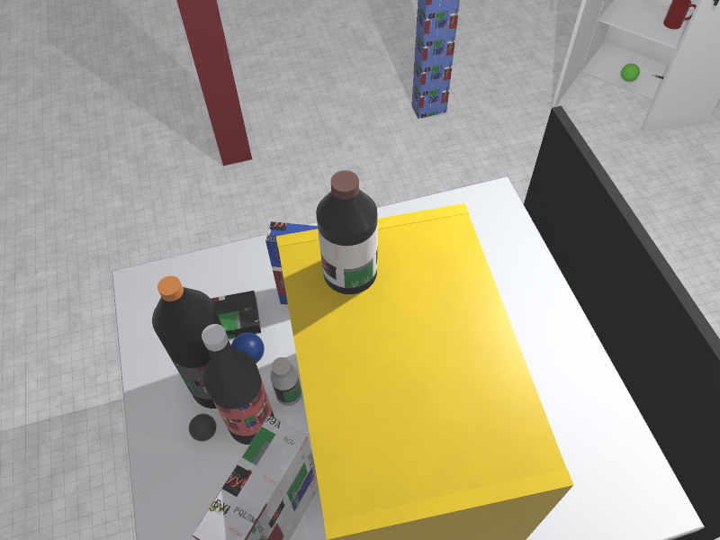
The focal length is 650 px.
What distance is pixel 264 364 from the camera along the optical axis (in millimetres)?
1129

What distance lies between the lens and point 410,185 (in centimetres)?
240.9

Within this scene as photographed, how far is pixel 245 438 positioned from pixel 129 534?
3.108 feet

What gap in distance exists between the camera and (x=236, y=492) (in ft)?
2.58

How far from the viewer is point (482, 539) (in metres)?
0.82

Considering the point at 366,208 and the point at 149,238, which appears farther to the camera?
the point at 149,238

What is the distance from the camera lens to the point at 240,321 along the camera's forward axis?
3.750 feet

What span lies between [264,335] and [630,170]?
179.6 centimetres

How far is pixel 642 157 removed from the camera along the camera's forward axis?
8.089ft

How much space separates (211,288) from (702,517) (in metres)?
0.94

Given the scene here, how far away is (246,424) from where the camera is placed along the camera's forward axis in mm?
978

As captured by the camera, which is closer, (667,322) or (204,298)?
(204,298)

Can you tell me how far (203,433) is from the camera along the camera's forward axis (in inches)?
40.35

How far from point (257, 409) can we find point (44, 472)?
1.20 m

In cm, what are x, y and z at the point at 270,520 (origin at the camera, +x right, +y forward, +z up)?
(-11.3, 82.6, -31.7)

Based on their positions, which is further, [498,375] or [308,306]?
[308,306]

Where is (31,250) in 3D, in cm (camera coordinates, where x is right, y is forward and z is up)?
(-114.7, 227.8, 6.7)

